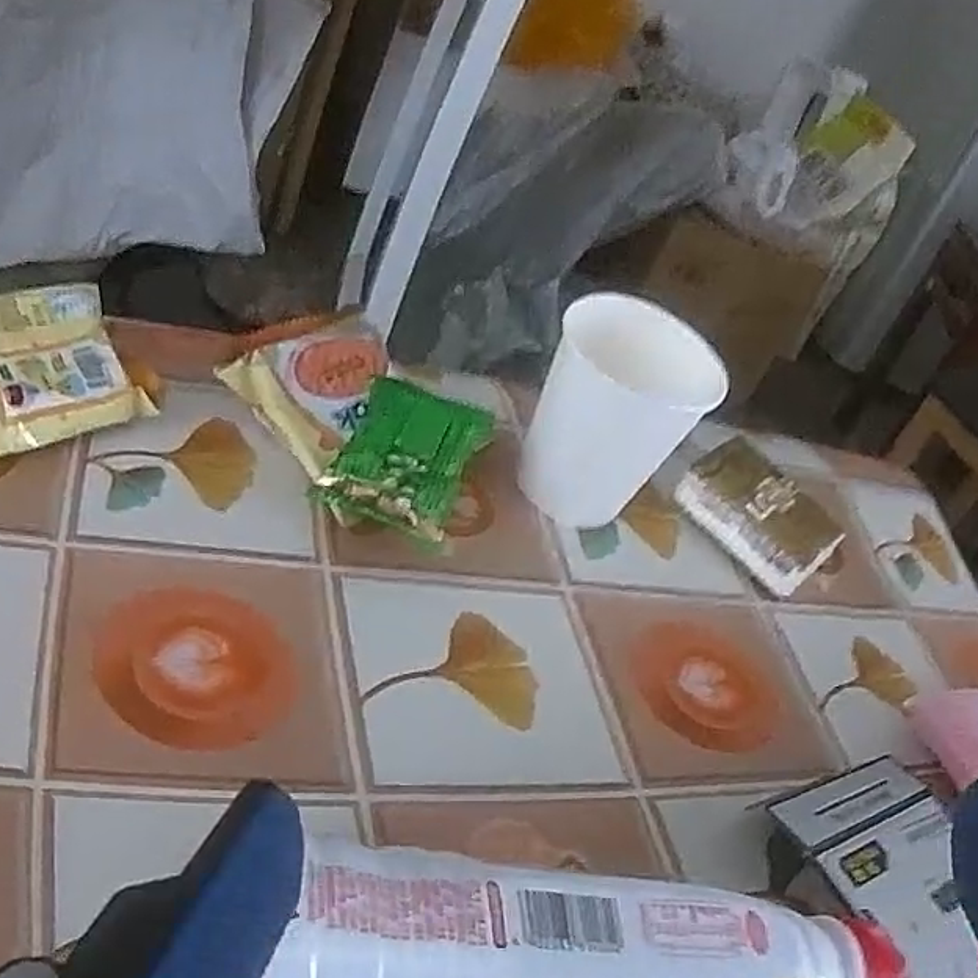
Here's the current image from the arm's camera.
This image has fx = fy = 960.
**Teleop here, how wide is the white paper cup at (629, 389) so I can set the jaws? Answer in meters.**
roughly 0.063 meters

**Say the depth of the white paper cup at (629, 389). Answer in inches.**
About 14.6 inches.

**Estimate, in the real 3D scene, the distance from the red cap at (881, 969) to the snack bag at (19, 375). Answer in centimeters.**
Close to 36.5 centimeters.

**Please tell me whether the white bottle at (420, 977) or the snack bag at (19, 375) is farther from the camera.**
The snack bag is further.

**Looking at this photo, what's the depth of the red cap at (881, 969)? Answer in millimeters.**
Depth: 259 millimeters.

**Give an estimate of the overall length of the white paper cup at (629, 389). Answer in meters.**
around 0.102 meters

